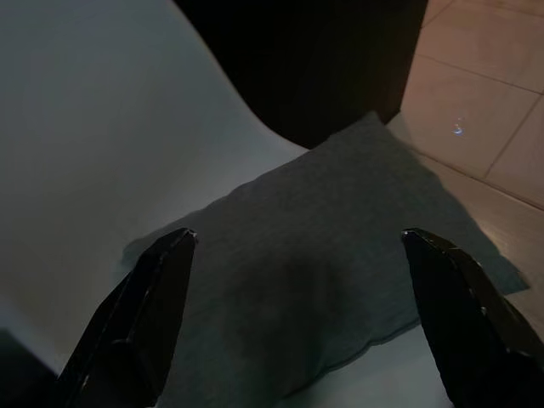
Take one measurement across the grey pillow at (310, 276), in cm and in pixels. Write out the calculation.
True size ~ 24.0 cm
Edge pixels: (263, 175), (349, 359)
Size in pixels = sqrt((349 - 263)**2 + (359 - 175)**2) = 203 px
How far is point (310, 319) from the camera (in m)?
0.348
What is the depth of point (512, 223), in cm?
94.7
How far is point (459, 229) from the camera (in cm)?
38.1
